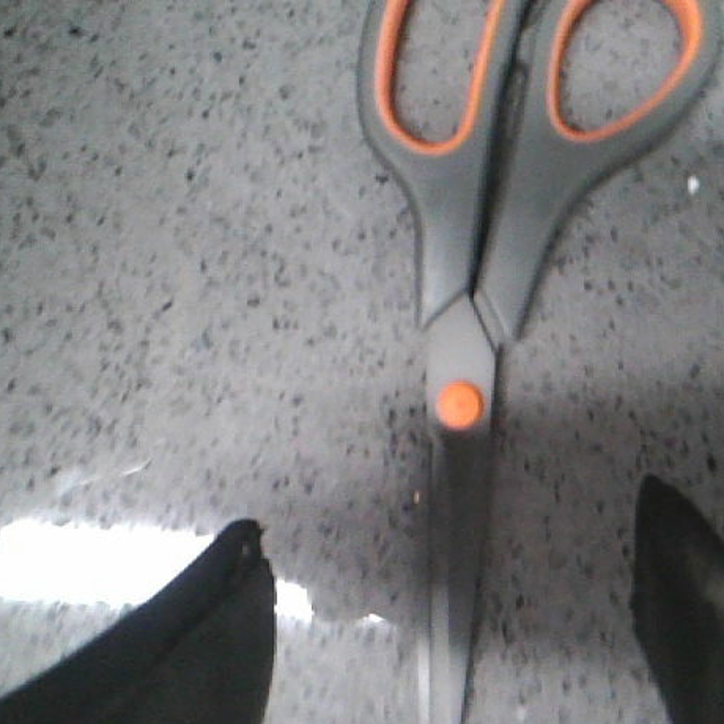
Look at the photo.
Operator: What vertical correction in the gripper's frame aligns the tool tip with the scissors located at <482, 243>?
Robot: up: 3.4 centimetres
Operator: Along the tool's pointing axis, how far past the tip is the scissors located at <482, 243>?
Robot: 7.4 centimetres
